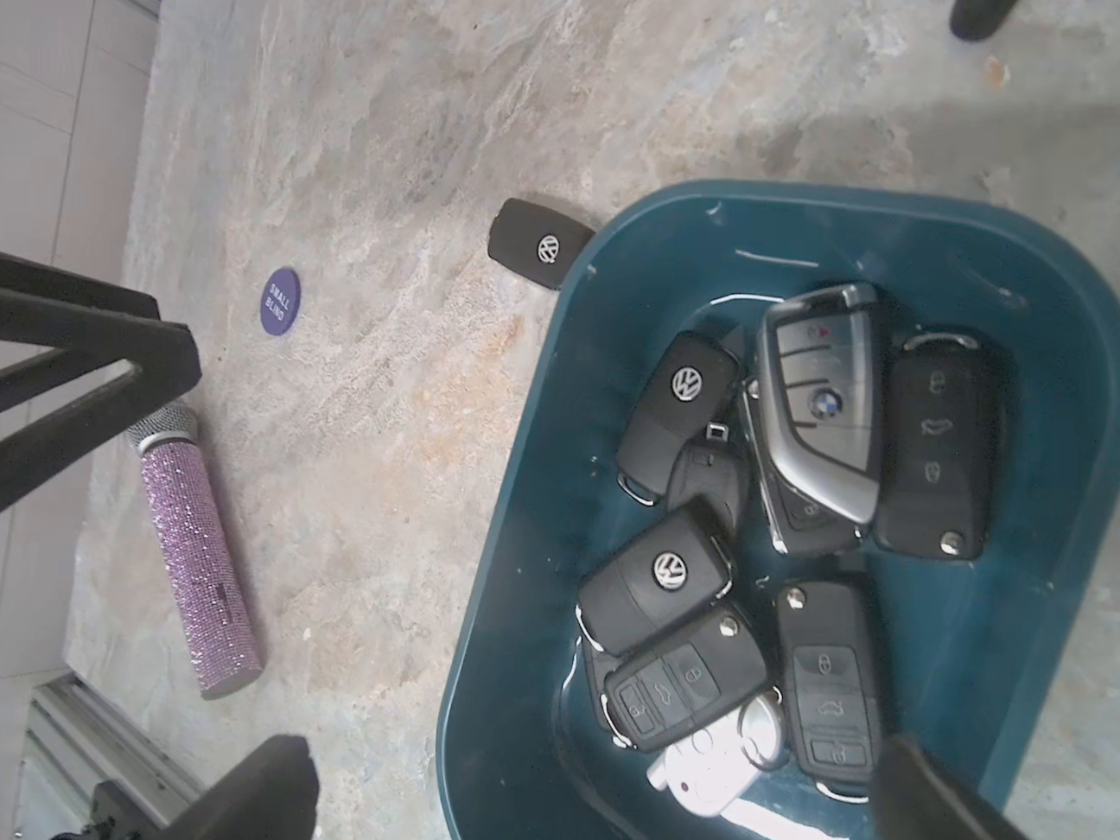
Question: In which direction, left or right, would the silver car key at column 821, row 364 need to slide to be horizontally centred in this wrist-camera image?
Answer: left

Question: Against the silver car key as a reference, what is the depth of the microphone relative to the camera? Answer farther or closer.
Answer: farther

Question: Compared with the microphone, is the silver car key on the right or the left in the picture?
Answer: right

